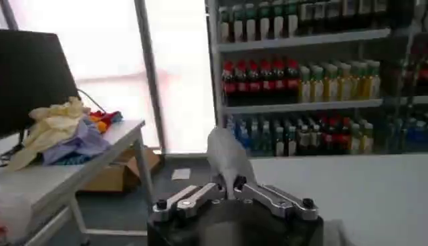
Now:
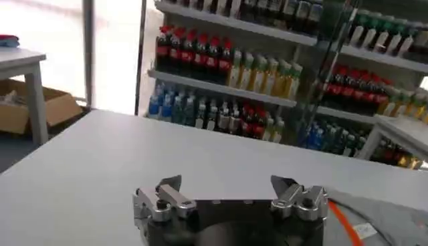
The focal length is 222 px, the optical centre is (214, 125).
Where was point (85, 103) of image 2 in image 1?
[161, 151]
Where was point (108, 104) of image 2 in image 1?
[179, 147]
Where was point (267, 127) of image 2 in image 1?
[353, 134]
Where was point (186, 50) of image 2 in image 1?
[253, 80]
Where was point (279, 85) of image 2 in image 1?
[356, 87]
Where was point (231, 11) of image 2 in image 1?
[289, 31]
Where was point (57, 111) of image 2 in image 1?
hidden
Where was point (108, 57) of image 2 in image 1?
[173, 105]
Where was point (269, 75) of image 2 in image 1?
[343, 81]
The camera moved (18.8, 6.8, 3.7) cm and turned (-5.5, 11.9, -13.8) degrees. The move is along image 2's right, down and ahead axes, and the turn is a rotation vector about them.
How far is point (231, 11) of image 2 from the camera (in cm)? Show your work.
Same point in image 1: (289, 31)
Lens distortion: small
Without the rotation = (289, 31) rotated by (5.5, -11.9, 13.8) degrees = (265, 26)
Parallax in x = 265 - 231 = 34 px
Pixels from centre = 265 - 214 = 51 px
Depth = (focal length · move right - pixels from centre · move ahead) / parallax = (222 · 18.8 - 51 · 3.7) / 34 = (4173.6 - 188.7) / 34 = 3984.9 / 34 = 117.2 cm
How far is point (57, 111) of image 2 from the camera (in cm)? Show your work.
Same point in image 1: hidden, so can't triangulate
Depth by eye ≈ 166.7 cm
